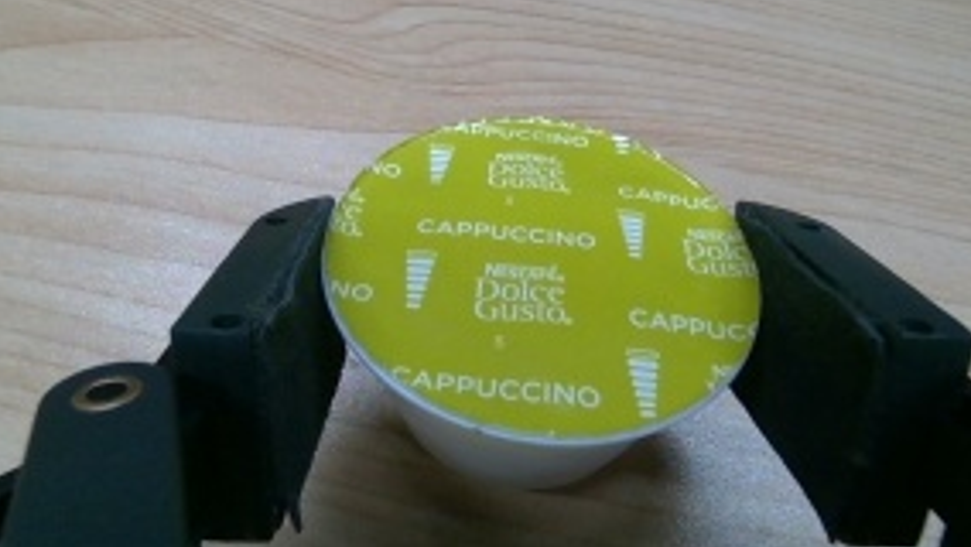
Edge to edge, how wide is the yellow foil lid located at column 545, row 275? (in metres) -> Around 0.046 metres, I'd say.
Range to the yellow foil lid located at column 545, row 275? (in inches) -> It's roughly 3.1 inches from the lens.
